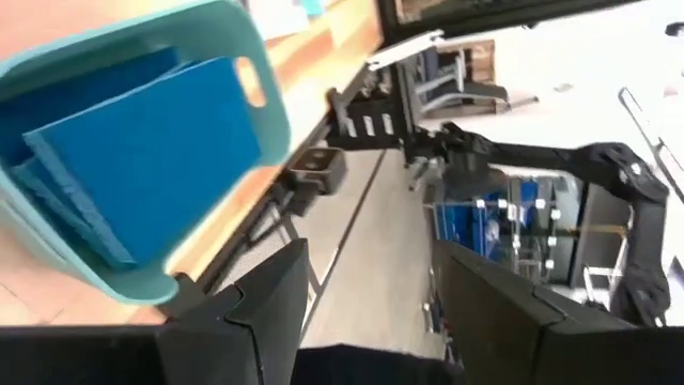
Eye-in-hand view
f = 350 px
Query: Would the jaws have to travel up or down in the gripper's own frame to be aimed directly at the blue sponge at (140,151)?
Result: up
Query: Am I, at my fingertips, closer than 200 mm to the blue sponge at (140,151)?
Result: yep
